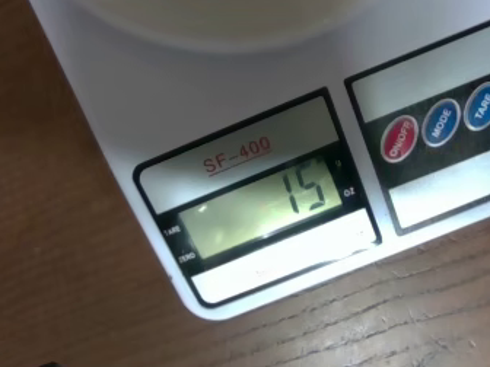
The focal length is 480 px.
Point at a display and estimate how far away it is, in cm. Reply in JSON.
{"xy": [292, 194], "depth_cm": 15.7}
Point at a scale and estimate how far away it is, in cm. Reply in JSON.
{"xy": [324, 128], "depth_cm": 15.0}
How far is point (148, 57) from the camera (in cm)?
14.2
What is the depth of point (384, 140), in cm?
15.3
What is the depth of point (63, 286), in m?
0.18
